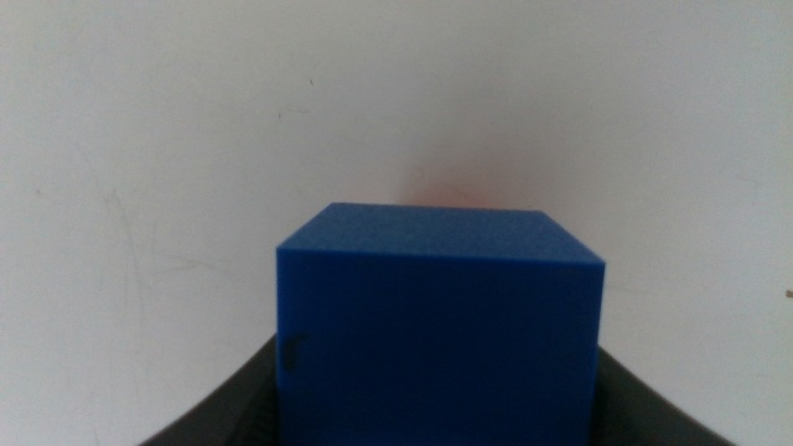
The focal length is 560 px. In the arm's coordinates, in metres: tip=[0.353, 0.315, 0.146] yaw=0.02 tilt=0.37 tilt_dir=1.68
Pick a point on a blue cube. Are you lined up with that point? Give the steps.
Blue cube: pixel (436, 325)
Spot straight below the gripper: (422, 377)
Offset right in the picture ≈ 0.002 m
Offset up in the picture ≈ 0.014 m
Picture right, in the arm's axes = (cos(yaw), sin(yaw)) = (cos(0.02), sin(0.02)) = (1.000, 0.020)
Picture up, in the arm's axes = (-sin(yaw), cos(yaw)) = (-0.020, 1.000)
Move = offset right × picture right + offset up × picture up = 0.002 × (1.000, 0.020) + 0.014 × (-0.020, 1.000) = (0.002, 0.014) m
Target = tip + move = (0.353, 0.315) + (0.002, 0.014) = (0.355, 0.329) m
Length of the move = √(0.002² + 0.014²) = 0.014 m
Lined up (within 0.02 m)? 0.014 < 0.02, so yes
